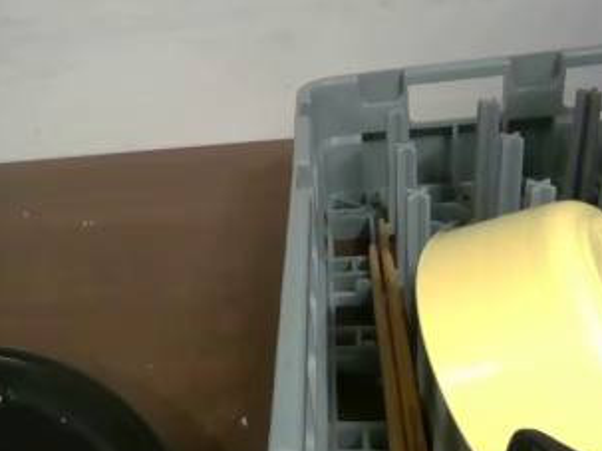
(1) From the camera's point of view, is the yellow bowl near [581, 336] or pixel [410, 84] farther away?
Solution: pixel [410, 84]
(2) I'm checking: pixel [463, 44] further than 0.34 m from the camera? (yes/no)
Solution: Yes.
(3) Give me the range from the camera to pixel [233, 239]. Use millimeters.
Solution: I'd estimate 481 mm.
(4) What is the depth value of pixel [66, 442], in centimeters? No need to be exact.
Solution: Roughly 31 cm from the viewpoint.
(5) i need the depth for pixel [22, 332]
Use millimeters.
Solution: I'd say 404 mm.
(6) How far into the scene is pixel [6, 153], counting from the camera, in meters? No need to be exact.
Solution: It's 0.65 m away.
